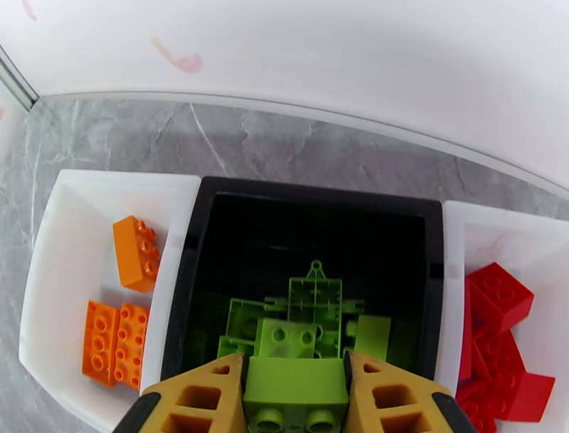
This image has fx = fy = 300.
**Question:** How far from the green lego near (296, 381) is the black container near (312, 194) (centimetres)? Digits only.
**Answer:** 8.5

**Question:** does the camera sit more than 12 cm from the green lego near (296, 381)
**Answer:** no

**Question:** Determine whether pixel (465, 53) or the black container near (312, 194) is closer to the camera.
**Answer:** black container near (312, 194)

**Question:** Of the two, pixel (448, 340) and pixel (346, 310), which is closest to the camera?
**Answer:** pixel (448, 340)

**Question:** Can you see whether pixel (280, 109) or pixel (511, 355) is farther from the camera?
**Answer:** pixel (280, 109)

